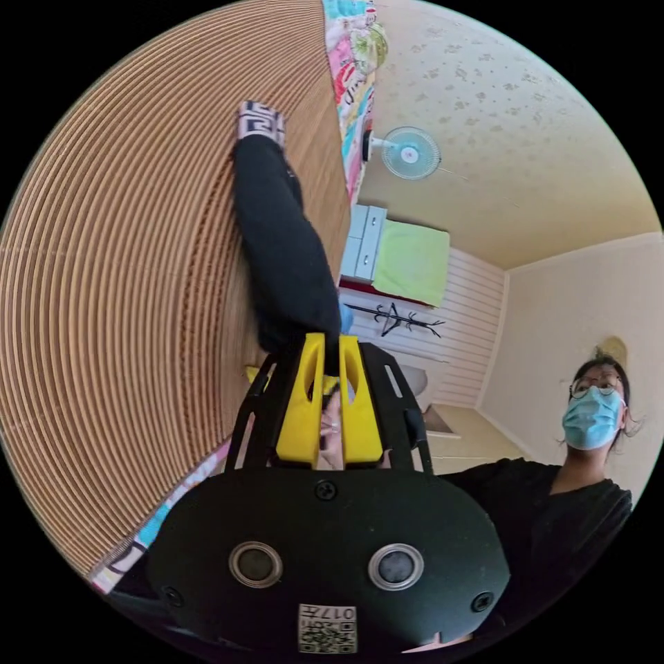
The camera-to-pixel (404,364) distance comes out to 8.1ft.
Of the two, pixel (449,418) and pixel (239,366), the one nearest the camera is pixel (239,366).
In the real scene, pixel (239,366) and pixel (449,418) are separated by 9.1ft, point to point.
